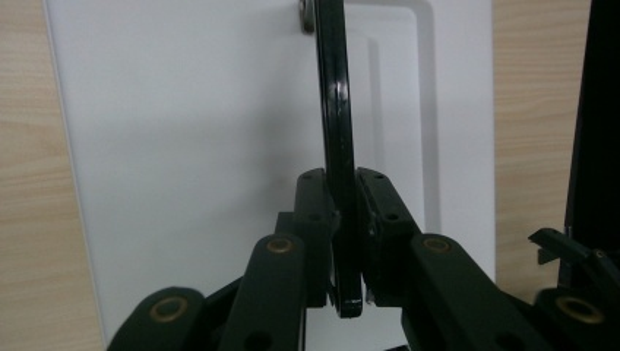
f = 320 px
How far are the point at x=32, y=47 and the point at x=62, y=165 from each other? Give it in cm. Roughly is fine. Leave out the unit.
8
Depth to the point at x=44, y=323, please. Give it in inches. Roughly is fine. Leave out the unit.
10
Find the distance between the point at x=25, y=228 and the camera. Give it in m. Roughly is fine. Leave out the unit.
0.23
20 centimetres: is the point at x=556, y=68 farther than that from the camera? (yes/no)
yes
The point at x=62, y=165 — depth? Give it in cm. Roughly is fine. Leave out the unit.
23
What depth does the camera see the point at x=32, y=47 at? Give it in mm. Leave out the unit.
211
